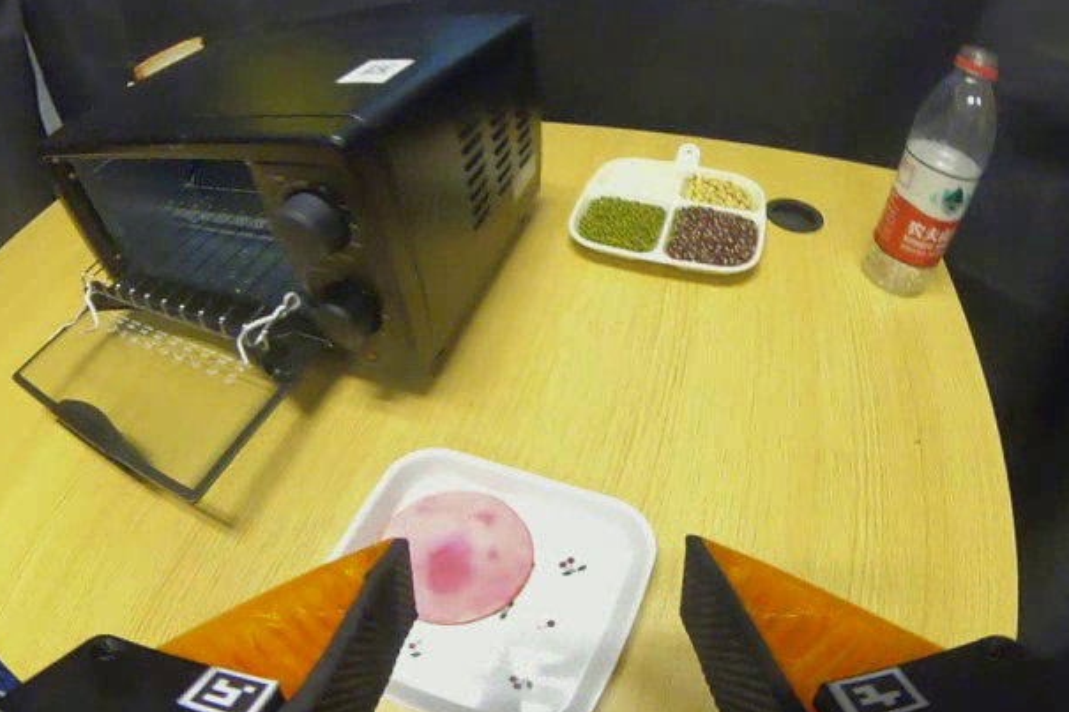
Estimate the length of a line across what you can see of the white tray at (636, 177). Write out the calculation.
Physical span ≈ 15.7 cm
Opposite edges: (585, 188), (766, 221)
Span in pixels = √((766 - 585)² + (221 - 188)²) = 184 px
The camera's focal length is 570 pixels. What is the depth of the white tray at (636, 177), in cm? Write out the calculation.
Distance = focal length × physical span / span in pixels = 570 × 15.7 / 184 = 48.6 cm
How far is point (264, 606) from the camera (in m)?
0.092
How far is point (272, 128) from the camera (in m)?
0.227
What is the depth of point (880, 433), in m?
0.293
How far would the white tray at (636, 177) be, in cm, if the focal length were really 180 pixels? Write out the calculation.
Distance = focal length × physical span / span in pixels = 180 × 15.7 / 184 = 15.4 cm
